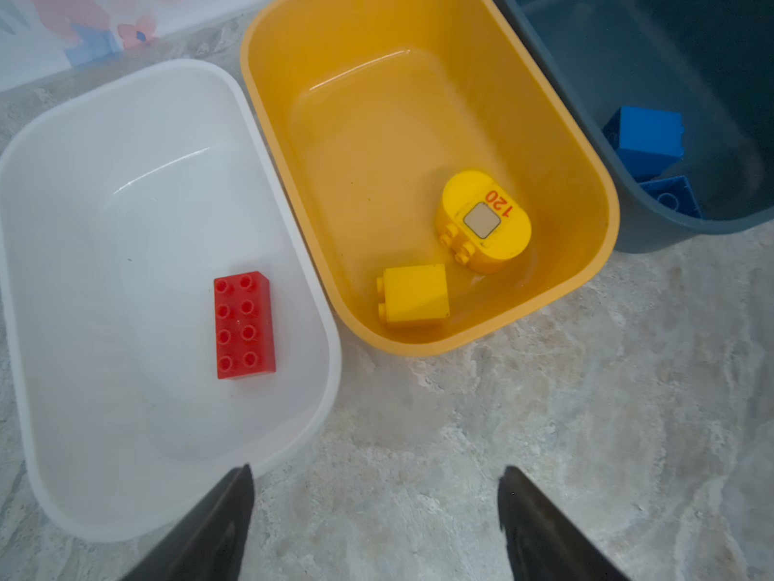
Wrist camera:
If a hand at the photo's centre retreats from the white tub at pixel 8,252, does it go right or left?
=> right
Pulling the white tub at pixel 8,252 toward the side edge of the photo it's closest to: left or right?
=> left
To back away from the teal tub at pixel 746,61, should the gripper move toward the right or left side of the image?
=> left
